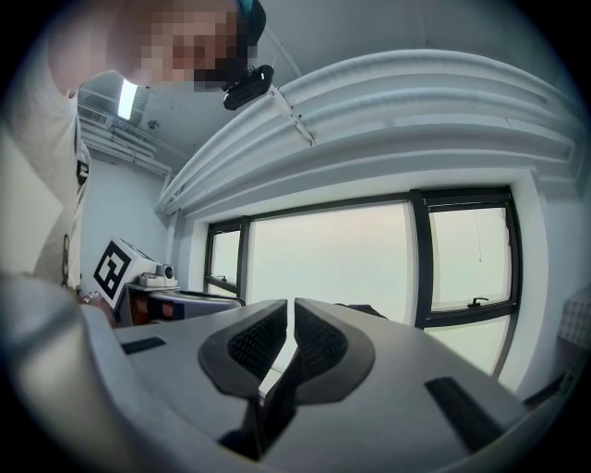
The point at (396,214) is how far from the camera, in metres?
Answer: About 0.904 metres from the camera.
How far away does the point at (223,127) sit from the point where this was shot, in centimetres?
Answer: About 64.7 centimetres.
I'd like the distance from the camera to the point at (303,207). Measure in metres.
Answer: Roughly 1.247 metres from the viewpoint.
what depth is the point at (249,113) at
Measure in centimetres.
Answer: It's 54.3 centimetres away.
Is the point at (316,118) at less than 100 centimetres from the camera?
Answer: Yes
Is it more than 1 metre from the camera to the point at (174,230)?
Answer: Yes
